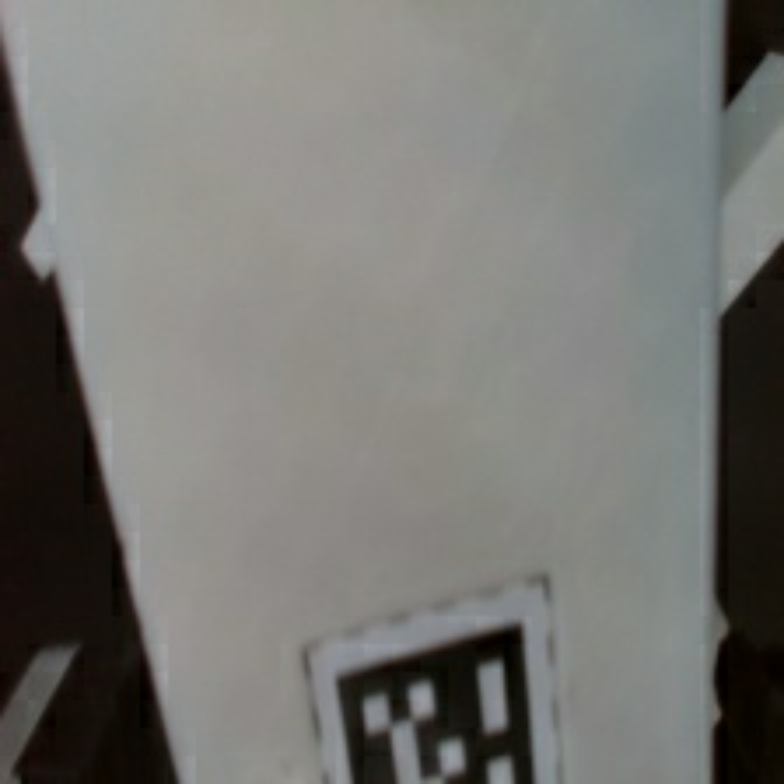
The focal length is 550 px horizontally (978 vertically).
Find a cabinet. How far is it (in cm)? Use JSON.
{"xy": [386, 316], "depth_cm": 4.4}
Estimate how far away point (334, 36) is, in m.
0.038
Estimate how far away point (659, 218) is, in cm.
4.8
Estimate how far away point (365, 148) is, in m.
0.041
